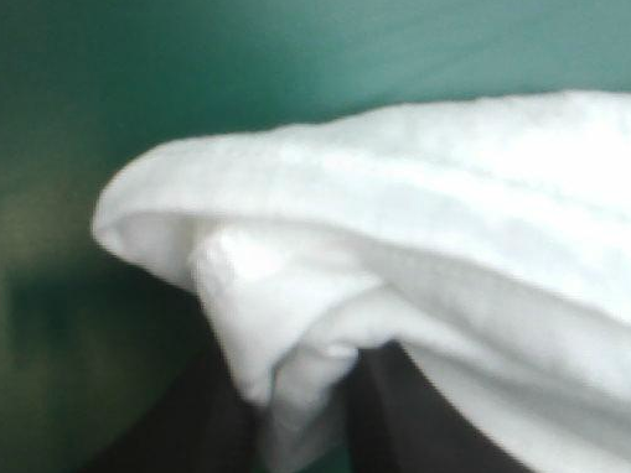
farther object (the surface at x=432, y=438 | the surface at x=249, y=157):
the surface at x=249, y=157
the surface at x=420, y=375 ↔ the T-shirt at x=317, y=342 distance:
16 mm
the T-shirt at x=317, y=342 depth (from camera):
98 mm
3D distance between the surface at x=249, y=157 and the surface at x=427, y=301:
38 mm
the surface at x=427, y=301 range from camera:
103 mm
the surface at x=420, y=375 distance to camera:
94 mm
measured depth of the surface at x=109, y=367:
119 mm
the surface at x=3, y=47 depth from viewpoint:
105 mm
